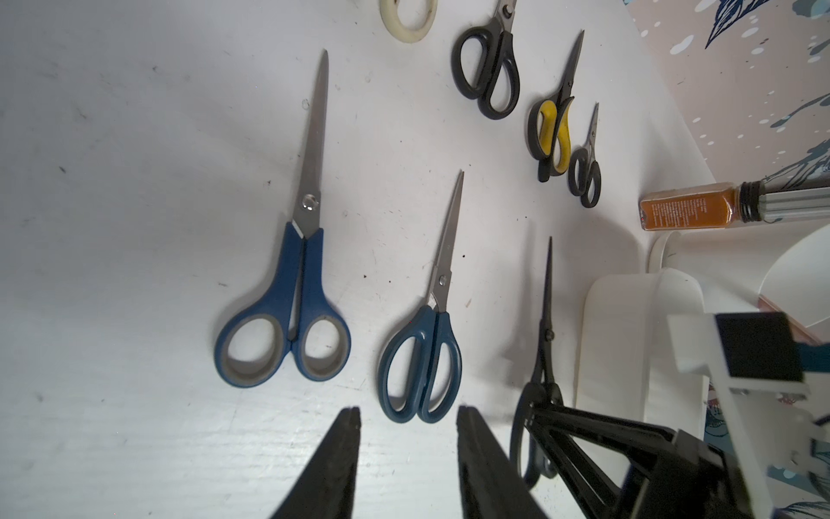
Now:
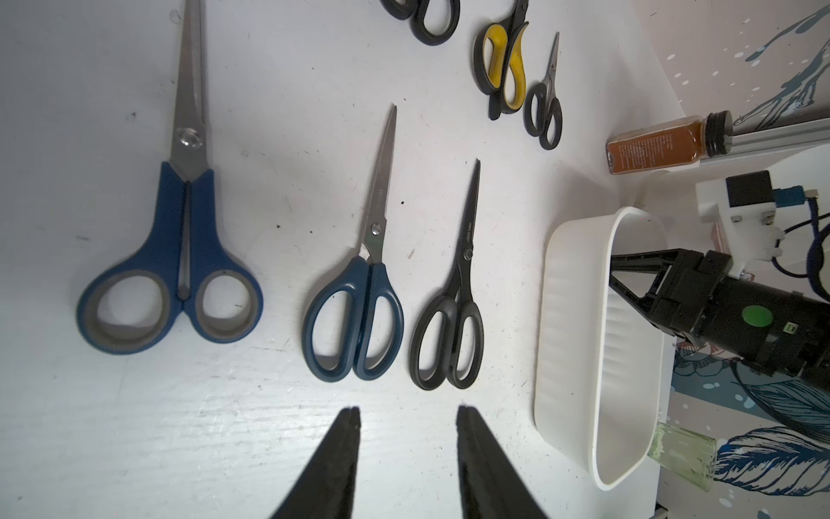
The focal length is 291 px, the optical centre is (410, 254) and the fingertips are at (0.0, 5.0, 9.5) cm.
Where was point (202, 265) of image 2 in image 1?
[309, 311]
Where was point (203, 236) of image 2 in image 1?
[311, 286]
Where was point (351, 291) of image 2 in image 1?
[419, 337]
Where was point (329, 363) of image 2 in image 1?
[397, 404]
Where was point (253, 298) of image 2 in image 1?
[344, 341]
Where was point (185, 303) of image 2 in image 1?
[293, 344]
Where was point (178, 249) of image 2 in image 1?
[292, 296]
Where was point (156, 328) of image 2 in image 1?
[269, 365]
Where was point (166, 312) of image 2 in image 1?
[279, 351]
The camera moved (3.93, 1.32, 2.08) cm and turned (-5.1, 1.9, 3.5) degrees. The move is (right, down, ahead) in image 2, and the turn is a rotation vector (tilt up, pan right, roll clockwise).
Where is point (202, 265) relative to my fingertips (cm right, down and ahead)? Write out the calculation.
Same point in image 1: (309, 311)
Lens distortion: small
With the camera's turn undone = (309, 311) rotated by (5.1, -1.9, -3.5) degrees = (302, 291)
Disparity in x = 302 - 202 = 100 px
Pixels from centre = 302 - 410 = -108 px
Depth = (focal length · move right - pixels from centre · move ahead) / disparity = (291 · 3.93 - (-108) · 2.08) / 100 = (1143.63 - (-224.64)) / 100 = 1368.27 / 100 = 13.7 cm
Right of the camera = (x - centre x) · depth / focal length = (202 - 410) · 13.7 / 291 = -9.8 cm
Down from the camera = (y - centre y) · depth / focal length = (265 - 254) · 13.7 / 291 = 0.5 cm
From the fingertips = (right, down, depth) - fingertips = (-9.8, 0.5, 13.7) - (0.0, 5.0, 9.5) = (-9.8, -4.5, 4.2) cm
Between the fingers? no
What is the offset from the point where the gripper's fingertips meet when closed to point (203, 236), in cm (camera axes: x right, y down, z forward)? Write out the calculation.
Same point in image 1: (311, 286)
Lens distortion: small
With the camera's turn undone = (311, 286) rotated by (5.1, -1.9, -3.5) degrees = (302, 267)
Disparity in x = 302 - 203 = 99 px
Pixels from centre = 302 - 410 = -108 px
Depth = (focal length · move right - pixels from centre · move ahead) / disparity = (291 · 3.93 - (-108) · 2.08) / 99 = (1143.63 - (-224.64)) / 99 = 1368.27 / 99 = 13.8 cm
Right of the camera = (x - centre x) · depth / focal length = (203 - 410) · 13.8 / 291 = -9.8 cm
Down from the camera = (y - centre y) · depth / focal length = (236 - 254) · 13.8 / 291 = -0.9 cm
From the fingertips = (right, down, depth) - fingertips = (-9.8, -0.9, 13.8) - (0.0, 5.0, 9.5) = (-9.8, -5.9, 4.3) cm
Between the fingers? no
